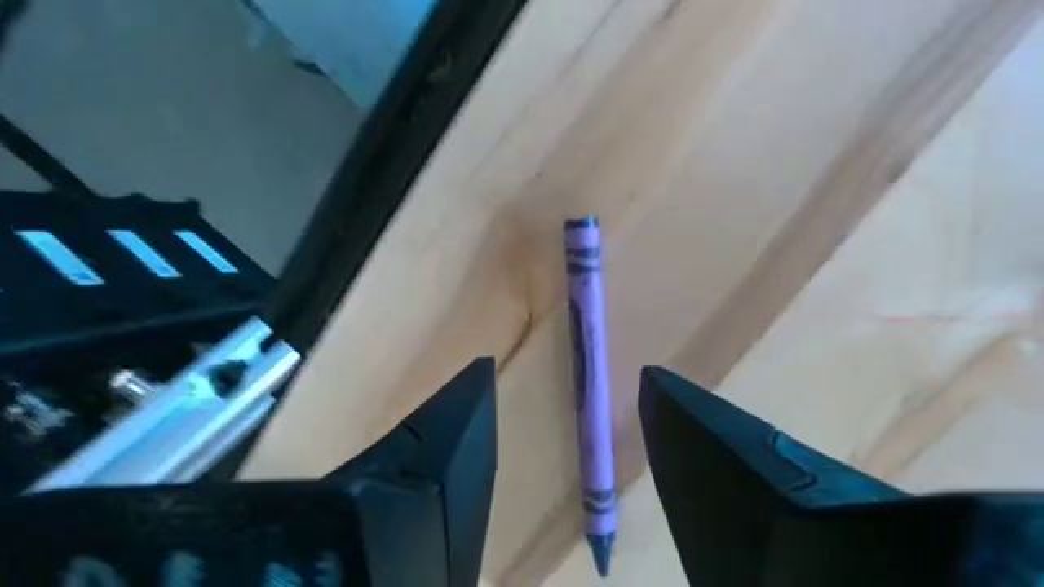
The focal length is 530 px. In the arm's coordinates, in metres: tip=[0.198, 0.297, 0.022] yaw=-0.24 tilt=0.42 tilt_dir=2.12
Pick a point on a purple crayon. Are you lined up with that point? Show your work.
Purple crayon: at (586, 392)
Spot straight below the gripper: (604, 361)
Error right in the picture ≈ -0.005 m
Error up in the picture ≈ -0.007 m
Picture right, in the arm's axes = (cos(yaw), sin(yaw)) = (cos(-0.24), sin(-0.24)) = (0.971, -0.238)
Picture up, in the arm's axes = (-sin(yaw), cos(yaw)) = (0.238, 0.971)
Move = error right × picture right + error up × picture up = -0.005 × (0.971, -0.238) + (-0.007) × (0.238, 0.971) = (-0.007, -0.006) m
New position = tip + move = (0.198, 0.297) + (-0.007, -0.006) = (0.191, 0.291) m
Length of the move = √((-0.007)² + (-0.006)²) = 0.009 m
Lined up (within 0.02 m)? 0.009 < 0.02, so yes
